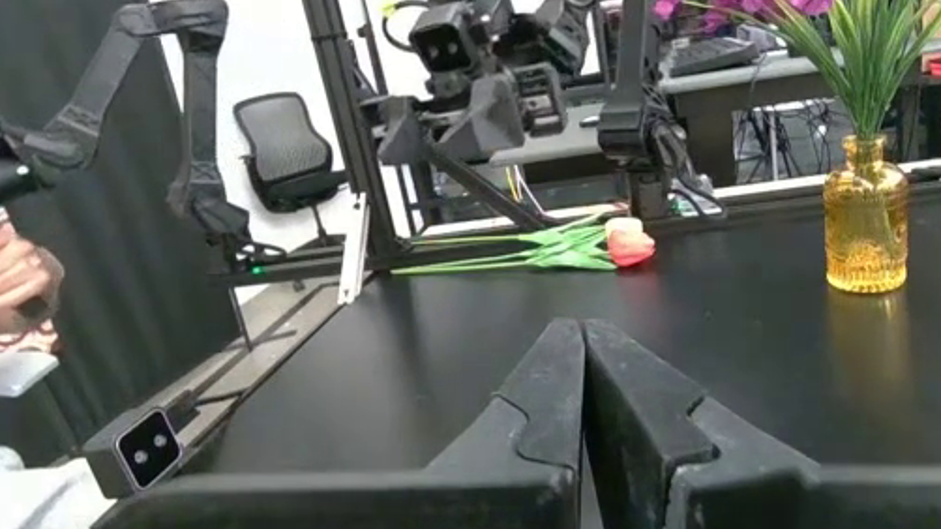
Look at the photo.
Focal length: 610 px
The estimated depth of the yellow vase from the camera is 49.8cm.
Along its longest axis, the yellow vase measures 12.9cm.
